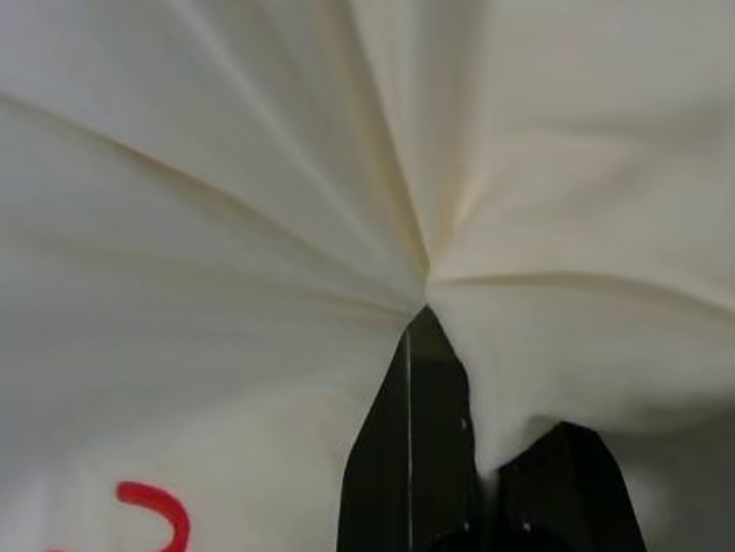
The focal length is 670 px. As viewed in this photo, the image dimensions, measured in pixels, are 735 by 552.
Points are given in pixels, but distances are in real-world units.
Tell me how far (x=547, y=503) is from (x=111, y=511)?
76 mm

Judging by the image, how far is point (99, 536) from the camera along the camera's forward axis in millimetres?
115

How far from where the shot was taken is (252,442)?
0.115m

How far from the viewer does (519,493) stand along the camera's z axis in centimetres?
7.2

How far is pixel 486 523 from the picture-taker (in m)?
0.070

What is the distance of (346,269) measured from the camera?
4.14 inches

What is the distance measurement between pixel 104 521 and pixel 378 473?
0.069m

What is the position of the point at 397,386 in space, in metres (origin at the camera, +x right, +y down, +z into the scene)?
(0.003, 0.011, 0.071)

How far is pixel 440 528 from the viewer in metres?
0.066

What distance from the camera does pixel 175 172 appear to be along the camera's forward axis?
97 millimetres

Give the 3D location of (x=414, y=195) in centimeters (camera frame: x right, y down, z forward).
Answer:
(0.7, -1.2, 10.0)

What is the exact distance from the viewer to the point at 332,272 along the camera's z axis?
10.6 centimetres

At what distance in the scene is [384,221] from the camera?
0.103 meters

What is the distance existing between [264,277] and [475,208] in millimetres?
33

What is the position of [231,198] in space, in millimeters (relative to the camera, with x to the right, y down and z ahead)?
(-19, -11, 97)

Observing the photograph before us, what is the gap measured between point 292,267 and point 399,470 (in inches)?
1.92
